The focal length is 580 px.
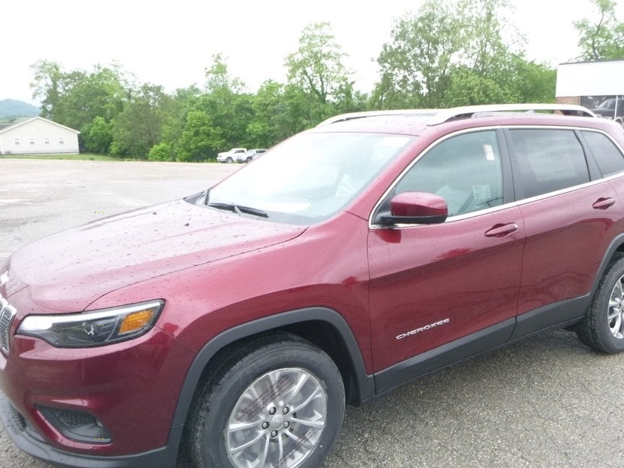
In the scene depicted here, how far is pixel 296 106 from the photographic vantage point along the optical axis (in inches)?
2652

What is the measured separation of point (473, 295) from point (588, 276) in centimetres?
116

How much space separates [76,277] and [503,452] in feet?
7.46

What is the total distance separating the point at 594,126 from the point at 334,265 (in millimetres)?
2696

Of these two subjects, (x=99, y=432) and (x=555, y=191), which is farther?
(x=555, y=191)

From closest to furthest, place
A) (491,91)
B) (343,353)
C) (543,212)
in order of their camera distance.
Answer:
(343,353), (543,212), (491,91)

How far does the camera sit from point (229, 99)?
79.1 m

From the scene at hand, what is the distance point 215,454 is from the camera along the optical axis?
8.06 feet

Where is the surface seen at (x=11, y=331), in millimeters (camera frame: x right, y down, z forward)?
(-1234, 400, 2409)

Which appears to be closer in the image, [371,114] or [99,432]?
[99,432]

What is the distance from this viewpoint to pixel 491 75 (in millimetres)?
52093

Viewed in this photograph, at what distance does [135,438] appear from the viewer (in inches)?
91.6

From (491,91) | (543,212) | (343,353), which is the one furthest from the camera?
(491,91)

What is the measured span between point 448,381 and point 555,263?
1048mm

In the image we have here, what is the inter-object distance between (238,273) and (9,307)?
3.27 feet

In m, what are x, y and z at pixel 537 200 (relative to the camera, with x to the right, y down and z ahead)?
(1.41, -0.21, 3.56)

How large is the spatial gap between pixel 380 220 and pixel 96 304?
4.52 ft

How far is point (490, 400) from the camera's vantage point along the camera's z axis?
3547mm

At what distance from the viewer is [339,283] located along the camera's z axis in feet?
8.76

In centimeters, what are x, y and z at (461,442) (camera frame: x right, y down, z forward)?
(81, 113, 309)

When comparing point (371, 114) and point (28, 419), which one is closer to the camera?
point (28, 419)

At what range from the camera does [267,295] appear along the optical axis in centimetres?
247

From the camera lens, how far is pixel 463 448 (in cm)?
303
